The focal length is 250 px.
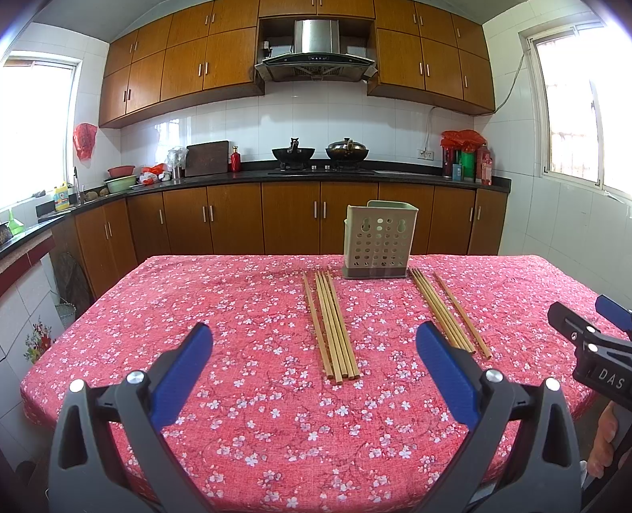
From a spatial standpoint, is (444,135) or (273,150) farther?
(444,135)

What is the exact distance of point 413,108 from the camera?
1.803 meters

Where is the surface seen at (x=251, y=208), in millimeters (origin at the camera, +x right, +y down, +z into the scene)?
(-420, -311, 1550)

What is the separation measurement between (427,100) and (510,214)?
1.192 meters

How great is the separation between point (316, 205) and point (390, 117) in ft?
3.748

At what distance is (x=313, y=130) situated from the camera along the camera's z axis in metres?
1.881

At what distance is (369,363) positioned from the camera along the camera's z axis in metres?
0.266

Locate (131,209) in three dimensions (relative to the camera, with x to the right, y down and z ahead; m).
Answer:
(-1.440, -0.371, 1.506)

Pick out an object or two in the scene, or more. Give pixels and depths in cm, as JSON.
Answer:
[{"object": "table", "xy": [237, 396], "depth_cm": 21.5}, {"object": "pale perforated utensil holder", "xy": [379, 240], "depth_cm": 44.4}]

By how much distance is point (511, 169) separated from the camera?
4.712 feet

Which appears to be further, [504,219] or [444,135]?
[444,135]

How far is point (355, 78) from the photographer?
5.415ft

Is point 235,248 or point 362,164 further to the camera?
point 362,164

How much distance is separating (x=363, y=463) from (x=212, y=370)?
0.630 feet

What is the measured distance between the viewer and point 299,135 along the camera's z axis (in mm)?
1896

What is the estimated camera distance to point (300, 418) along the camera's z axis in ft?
0.645

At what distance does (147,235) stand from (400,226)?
1870 mm

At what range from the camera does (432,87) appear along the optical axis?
55.66 inches
